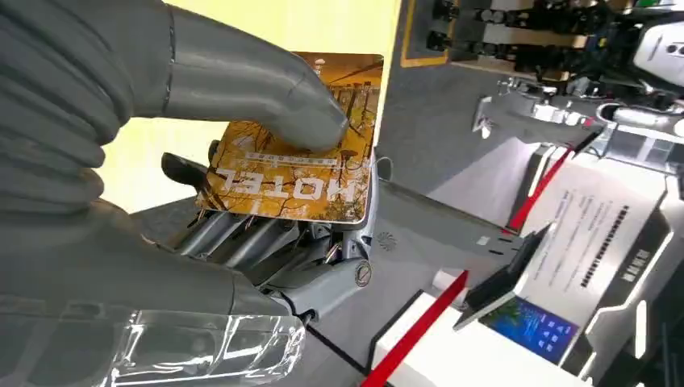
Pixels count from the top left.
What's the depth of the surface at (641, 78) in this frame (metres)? 1.58 metres
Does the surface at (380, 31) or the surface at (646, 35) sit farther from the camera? the surface at (646, 35)
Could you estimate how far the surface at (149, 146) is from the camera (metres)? 0.32 metres
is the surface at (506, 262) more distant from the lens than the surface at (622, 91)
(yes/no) no
